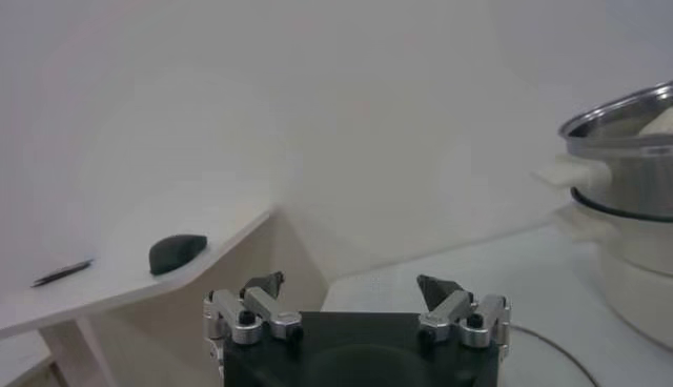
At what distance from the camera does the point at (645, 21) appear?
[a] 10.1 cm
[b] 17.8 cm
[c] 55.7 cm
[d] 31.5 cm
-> [c]
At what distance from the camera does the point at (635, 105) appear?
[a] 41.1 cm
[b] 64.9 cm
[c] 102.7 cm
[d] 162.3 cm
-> [a]
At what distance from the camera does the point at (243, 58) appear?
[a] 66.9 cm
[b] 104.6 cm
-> [a]
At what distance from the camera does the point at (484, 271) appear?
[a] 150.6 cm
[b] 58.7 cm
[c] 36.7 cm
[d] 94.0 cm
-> [b]
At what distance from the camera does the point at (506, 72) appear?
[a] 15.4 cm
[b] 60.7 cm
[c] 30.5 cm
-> [b]
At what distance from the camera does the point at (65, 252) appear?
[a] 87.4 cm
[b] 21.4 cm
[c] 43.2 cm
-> [a]
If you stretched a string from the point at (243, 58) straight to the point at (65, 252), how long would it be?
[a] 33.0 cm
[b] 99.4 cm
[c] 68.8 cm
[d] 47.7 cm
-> [c]
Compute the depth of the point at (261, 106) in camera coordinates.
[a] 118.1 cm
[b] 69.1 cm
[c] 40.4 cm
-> [b]
